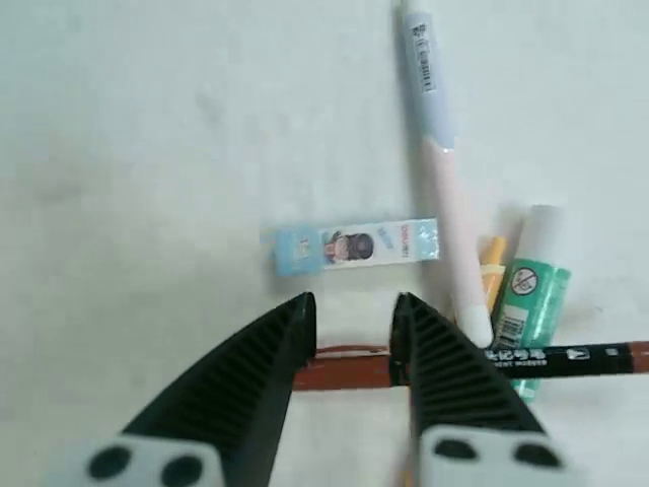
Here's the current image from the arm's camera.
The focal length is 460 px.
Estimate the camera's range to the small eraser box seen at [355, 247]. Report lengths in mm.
174 mm.

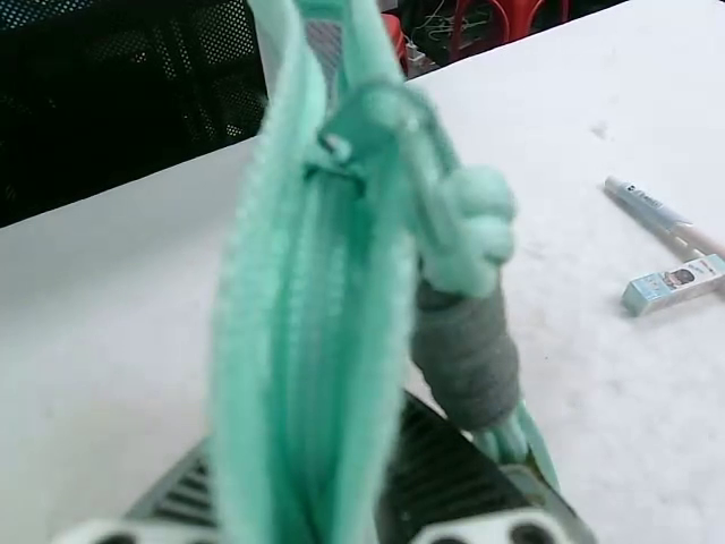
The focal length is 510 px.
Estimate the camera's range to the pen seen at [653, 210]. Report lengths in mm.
337 mm.

